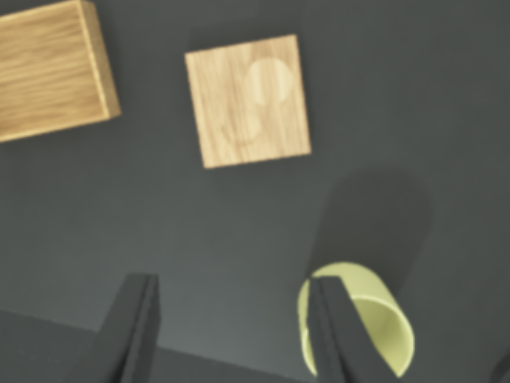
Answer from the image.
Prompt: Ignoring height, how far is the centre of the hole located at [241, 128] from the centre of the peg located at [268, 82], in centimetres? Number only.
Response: 5.3

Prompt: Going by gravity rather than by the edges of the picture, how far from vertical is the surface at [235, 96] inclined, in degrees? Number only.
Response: 90

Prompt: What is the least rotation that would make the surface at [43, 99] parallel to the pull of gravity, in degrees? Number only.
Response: 90

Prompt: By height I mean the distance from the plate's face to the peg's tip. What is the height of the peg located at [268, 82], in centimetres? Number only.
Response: 3.3

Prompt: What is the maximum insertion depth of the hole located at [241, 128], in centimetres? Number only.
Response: 0.4

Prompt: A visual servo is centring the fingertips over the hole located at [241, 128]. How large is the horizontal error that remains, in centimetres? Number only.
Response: 1.7

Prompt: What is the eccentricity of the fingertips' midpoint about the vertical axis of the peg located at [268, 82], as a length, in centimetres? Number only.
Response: 3.6

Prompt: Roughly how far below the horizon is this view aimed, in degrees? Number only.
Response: 74

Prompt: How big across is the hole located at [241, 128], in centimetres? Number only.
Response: 3.8

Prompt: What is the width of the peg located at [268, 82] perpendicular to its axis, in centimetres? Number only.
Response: 4.2

